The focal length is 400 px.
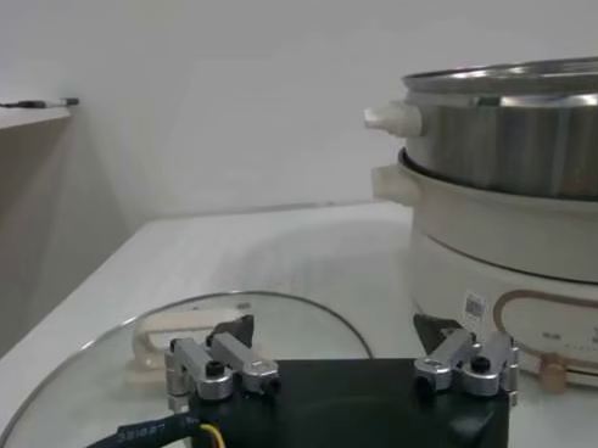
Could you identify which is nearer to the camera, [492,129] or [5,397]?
[492,129]

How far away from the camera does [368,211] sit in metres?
0.692

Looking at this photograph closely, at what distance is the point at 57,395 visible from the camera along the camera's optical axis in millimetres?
337

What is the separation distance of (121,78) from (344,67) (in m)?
0.375

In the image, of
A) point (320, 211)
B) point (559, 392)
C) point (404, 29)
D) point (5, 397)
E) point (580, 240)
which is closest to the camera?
point (580, 240)

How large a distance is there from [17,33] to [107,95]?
0.165 m

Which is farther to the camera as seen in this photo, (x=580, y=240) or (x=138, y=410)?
(x=138, y=410)

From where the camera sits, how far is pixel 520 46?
2.032ft

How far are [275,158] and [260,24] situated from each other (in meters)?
0.215

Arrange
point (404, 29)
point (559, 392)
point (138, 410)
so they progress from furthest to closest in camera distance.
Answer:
point (404, 29)
point (138, 410)
point (559, 392)

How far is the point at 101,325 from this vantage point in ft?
1.432

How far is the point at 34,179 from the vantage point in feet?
2.511

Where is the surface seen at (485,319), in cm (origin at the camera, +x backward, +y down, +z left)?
(-30.1, 7.3, -14.3)

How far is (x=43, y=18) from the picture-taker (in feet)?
2.174

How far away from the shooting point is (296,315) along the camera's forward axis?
40.8 centimetres

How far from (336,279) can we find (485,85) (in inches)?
11.26

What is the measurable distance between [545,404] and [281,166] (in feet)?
1.783

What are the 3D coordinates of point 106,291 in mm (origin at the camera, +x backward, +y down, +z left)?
(-513, 86, 244)

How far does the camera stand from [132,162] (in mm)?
741

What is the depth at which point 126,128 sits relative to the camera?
718 mm

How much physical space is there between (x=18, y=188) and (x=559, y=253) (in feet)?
2.877

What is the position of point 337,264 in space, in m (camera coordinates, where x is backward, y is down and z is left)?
(-0.515, 0.052, -0.050)

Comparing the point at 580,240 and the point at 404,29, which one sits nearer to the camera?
the point at 580,240
